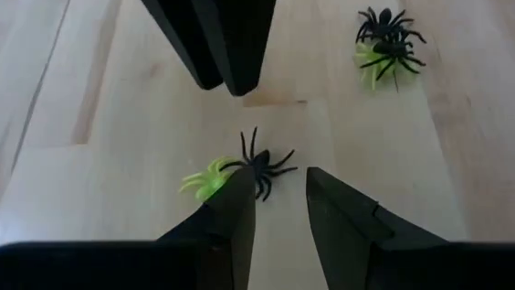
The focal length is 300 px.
To keep a tool well away from the tiny yellow-green plastic spider at (212, 178), on which side of the black spider at (383, 27) should it wait, left or right in the image?
Answer: Right
Suppose a light puff of air blows the small yellow-green spider at (366, 55) slightly toward the camera's right. Do the small yellow-green spider at (366, 55) and the tiny yellow-green plastic spider at (212, 178) end up further apart or closer together?
Answer: Further apart
If the screen darkens row by row starting at the bottom, which of the tiny yellow-green plastic spider at (212, 178) or the small yellow-green spider at (366, 55) goes dark first?
Answer: The tiny yellow-green plastic spider
